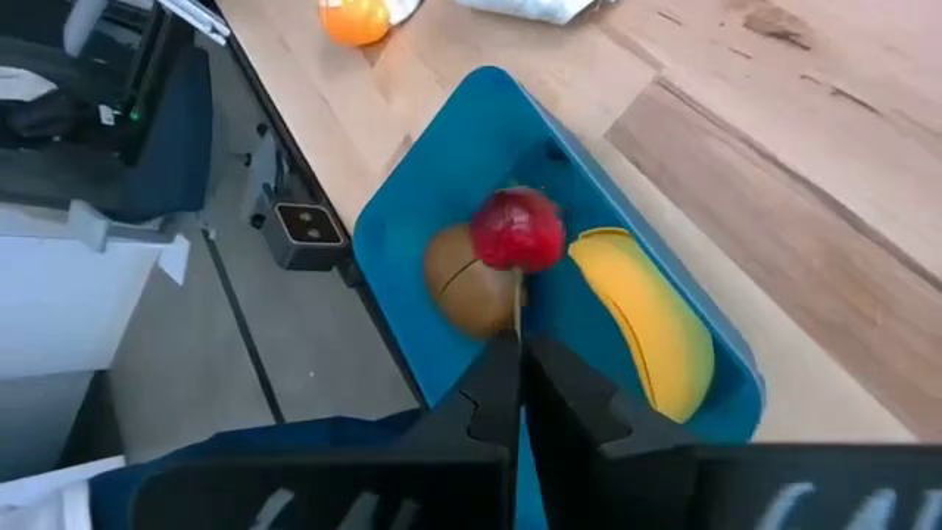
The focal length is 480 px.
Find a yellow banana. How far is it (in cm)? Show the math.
Location: (666, 333)
Edges: (603, 228), (699, 404)
Apparent size = sqrt((699 - 603)**2 + (404 - 228)**2) = 200 px
Actual size ~ 8.6 cm
Distance from the camera = focal length * actual size / apparent size = 480 * 8.6 / 200 = 20.6 cm
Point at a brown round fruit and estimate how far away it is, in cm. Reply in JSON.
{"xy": [473, 287], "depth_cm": 24.5}
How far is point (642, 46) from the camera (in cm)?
24.1
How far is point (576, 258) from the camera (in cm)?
23.1
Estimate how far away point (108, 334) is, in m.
3.169
